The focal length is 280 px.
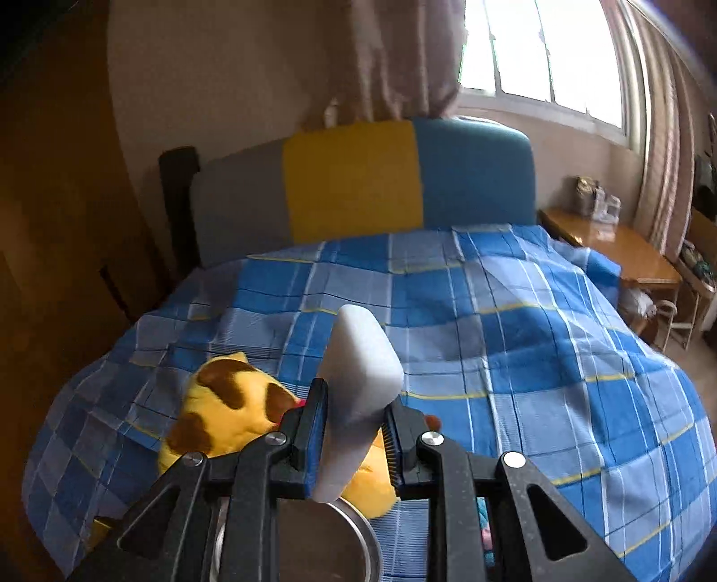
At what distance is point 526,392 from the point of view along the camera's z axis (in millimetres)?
348

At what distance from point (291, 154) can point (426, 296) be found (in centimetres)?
53.9

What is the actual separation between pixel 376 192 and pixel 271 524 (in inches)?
29.04

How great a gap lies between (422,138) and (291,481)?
78.0 cm

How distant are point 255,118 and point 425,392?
1000 millimetres

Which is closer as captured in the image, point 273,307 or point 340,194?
point 273,307

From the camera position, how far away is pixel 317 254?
2.096ft

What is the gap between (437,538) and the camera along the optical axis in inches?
1.72

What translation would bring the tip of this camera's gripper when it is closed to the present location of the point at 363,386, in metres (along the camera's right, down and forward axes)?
(0.003, -0.011, -0.036)

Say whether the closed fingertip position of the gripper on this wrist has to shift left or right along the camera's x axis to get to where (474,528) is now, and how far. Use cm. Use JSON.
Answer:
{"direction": "right", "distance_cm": 2.6}

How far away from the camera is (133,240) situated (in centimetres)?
94.5

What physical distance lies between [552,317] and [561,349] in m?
0.07

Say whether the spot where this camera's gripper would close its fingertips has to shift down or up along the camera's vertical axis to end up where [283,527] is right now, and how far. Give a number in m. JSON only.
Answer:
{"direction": "down", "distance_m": 0.109}

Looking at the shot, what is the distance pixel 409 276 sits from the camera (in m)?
0.59

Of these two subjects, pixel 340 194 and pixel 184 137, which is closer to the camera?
pixel 340 194

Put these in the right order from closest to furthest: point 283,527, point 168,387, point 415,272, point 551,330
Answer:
point 283,527 → point 551,330 → point 168,387 → point 415,272

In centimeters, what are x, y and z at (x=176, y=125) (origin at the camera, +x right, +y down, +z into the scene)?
(-71.0, -75.5, 74.7)

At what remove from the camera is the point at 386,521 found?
0.826ft

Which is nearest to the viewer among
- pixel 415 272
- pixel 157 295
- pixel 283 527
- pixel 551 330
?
pixel 283 527

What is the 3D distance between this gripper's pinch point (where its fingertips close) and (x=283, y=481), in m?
0.07

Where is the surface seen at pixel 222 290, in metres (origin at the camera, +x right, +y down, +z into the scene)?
(-0.302, -0.052, 0.590)

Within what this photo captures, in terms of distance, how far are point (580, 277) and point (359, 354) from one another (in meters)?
0.68

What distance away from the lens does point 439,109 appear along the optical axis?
25.08 inches

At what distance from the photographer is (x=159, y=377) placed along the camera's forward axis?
0.47m

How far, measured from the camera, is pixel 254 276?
576mm

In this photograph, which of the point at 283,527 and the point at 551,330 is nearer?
the point at 283,527

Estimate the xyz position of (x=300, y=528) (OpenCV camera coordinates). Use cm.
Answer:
(-3.4, 14.4, 14.0)
